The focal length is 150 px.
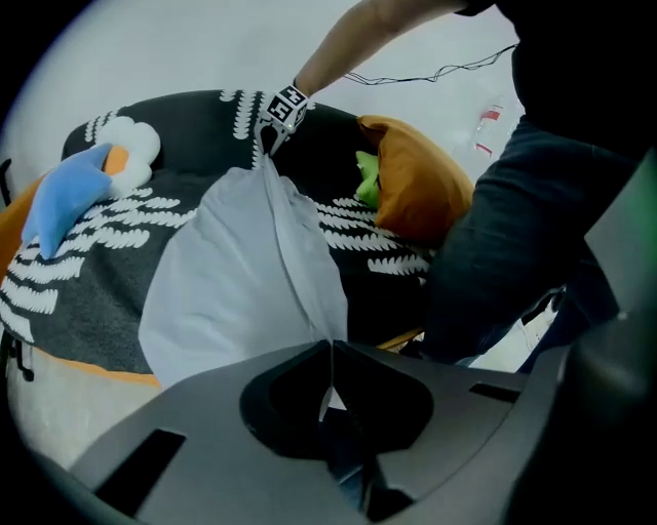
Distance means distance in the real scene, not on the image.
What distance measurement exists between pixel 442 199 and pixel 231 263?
0.378 meters

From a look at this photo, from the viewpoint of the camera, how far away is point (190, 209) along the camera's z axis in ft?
0.839

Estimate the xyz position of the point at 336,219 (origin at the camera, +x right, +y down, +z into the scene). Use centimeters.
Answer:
(1.6, -10.1, 35.1)

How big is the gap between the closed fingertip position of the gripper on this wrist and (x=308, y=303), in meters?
0.081

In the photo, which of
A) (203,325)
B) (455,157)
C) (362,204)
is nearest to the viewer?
(203,325)

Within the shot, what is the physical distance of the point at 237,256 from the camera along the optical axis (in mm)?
193

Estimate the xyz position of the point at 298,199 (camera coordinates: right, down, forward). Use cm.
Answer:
(-7.0, -14.5, 33.1)

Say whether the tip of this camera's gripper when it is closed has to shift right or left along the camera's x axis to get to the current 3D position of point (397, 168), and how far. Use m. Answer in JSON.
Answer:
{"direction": "right", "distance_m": 0.121}

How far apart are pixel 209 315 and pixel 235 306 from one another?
0.034m

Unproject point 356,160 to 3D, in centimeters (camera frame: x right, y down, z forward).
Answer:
(10.8, -40.4, 53.7)

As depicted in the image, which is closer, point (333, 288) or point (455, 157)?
point (333, 288)

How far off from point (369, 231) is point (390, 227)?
86 mm

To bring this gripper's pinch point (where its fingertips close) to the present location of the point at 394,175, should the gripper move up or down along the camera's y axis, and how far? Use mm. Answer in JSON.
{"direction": "up", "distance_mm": 215}

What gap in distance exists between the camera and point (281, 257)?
0.206 metres

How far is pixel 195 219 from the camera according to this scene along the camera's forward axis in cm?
21.4

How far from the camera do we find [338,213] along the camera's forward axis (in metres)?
0.389

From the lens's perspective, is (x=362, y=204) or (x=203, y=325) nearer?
(x=203, y=325)

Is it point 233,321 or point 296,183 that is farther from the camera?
point 296,183

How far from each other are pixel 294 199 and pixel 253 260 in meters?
0.197

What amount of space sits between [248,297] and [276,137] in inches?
16.80

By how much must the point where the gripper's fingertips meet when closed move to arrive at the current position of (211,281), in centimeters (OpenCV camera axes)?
(-15.3, -3.1, 5.4)

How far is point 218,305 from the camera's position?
15.4 cm

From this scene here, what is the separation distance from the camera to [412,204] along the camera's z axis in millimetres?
246

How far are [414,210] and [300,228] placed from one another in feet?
0.679

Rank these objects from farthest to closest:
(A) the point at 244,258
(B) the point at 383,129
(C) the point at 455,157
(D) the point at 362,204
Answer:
(C) the point at 455,157 > (D) the point at 362,204 > (B) the point at 383,129 > (A) the point at 244,258

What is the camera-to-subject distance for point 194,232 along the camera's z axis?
0.646 feet

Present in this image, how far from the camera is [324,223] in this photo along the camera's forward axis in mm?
326
